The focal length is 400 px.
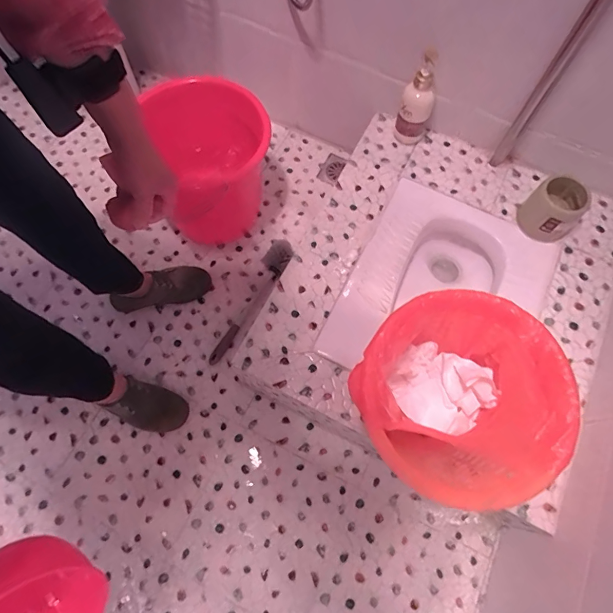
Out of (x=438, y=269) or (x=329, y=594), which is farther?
(x=438, y=269)

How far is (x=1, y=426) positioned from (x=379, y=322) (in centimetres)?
90.0

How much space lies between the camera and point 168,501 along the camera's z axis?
2.880ft

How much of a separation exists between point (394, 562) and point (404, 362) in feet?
1.549

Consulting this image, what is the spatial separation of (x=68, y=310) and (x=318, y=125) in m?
0.861

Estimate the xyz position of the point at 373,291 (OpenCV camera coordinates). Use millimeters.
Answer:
(145, -32, 874)

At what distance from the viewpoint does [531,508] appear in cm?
74.0

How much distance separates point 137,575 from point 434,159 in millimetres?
1157

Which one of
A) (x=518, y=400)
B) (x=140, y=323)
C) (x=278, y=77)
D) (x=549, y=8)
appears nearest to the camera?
(x=518, y=400)

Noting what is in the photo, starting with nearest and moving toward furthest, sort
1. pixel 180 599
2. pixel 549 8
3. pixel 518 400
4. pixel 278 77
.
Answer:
1. pixel 518 400
2. pixel 549 8
3. pixel 180 599
4. pixel 278 77

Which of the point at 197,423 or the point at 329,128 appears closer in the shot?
the point at 197,423

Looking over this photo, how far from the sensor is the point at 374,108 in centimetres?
104.6

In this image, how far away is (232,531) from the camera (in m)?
0.859

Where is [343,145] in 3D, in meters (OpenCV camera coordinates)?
(0.111, -0.480, 1.205)

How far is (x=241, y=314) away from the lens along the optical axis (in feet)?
3.398

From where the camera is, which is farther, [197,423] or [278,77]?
[278,77]

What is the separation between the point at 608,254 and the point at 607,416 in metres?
0.393

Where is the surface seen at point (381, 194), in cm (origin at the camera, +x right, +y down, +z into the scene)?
(18.0, -27.0, 97.4)

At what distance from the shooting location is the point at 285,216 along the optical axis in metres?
1.158

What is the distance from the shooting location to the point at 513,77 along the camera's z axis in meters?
0.849

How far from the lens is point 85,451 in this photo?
91.4 cm

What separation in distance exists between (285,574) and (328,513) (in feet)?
0.479

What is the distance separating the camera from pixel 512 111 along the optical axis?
912 mm
